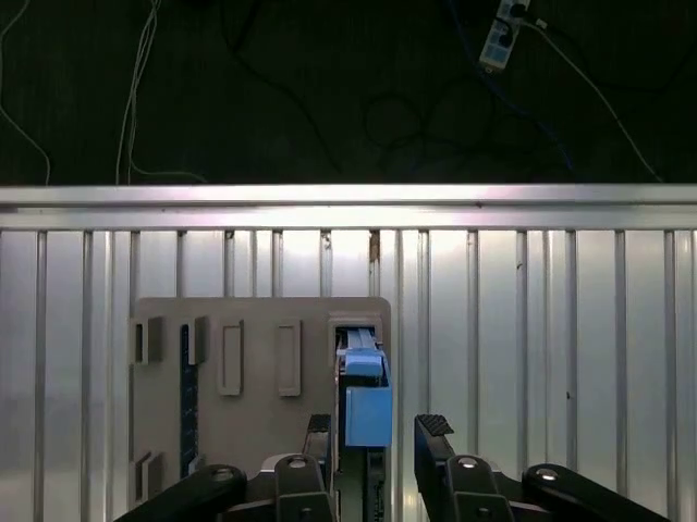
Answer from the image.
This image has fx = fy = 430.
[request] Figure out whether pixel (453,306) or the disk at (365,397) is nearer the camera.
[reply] The disk at (365,397)
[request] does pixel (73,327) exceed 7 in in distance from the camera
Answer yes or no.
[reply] Yes
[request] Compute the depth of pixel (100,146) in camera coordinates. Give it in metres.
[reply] 1.214 m
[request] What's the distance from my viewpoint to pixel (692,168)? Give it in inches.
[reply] 45.6 in
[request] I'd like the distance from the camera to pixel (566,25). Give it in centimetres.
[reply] 118.5 cm
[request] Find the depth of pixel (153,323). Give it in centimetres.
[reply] 33.4 cm
